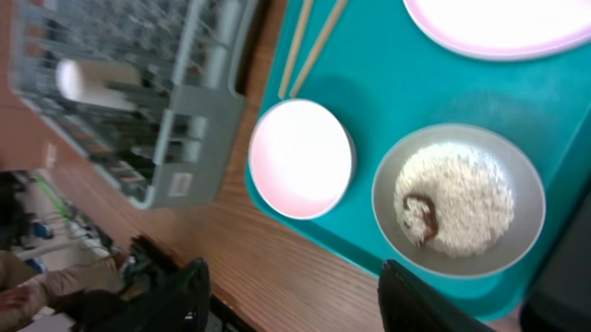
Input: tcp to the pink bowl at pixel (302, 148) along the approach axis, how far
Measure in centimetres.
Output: 25
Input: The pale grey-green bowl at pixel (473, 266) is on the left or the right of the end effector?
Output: right
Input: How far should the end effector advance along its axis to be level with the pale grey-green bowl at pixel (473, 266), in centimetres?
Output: 11
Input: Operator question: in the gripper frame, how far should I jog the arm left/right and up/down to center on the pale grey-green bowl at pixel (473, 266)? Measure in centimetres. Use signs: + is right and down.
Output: 14, 10
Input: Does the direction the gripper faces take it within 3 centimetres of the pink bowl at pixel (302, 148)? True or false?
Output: False.
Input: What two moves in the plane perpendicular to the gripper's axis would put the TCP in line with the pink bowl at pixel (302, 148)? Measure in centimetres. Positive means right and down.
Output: 1, 6
